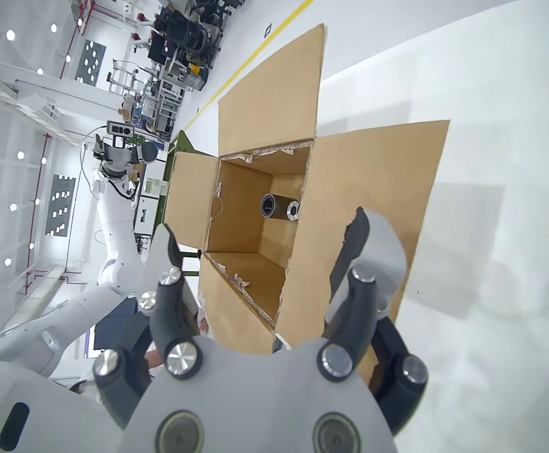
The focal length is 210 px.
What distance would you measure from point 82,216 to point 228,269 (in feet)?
22.311

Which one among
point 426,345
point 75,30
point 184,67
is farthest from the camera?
point 75,30

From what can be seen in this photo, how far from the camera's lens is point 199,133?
12.420 feet

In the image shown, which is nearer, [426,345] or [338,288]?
[338,288]

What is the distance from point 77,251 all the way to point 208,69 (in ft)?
18.120

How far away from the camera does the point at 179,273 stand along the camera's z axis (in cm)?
8.8

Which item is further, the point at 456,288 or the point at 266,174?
the point at 266,174

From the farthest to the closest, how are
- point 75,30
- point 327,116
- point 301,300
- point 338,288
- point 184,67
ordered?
1. point 75,30
2. point 184,67
3. point 327,116
4. point 301,300
5. point 338,288

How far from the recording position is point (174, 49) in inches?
147.09

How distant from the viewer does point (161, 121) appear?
17.529 ft

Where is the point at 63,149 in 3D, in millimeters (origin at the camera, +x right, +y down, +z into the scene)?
(-5428, -1881, 5243)

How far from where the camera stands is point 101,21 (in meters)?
4.949

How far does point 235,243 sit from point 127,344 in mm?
458

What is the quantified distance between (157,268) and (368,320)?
0.088 meters

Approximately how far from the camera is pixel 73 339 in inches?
17.83

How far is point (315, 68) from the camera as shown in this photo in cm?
20.9

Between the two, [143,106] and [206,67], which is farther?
[143,106]

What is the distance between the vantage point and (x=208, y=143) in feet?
10.651

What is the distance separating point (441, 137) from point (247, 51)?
10.865 feet

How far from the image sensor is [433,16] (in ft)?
2.697

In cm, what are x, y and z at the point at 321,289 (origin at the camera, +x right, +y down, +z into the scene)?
(5.1, 6.6, 18.8)

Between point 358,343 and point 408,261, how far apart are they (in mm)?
95

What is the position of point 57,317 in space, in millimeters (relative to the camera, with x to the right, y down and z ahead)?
(-482, 231, 445)
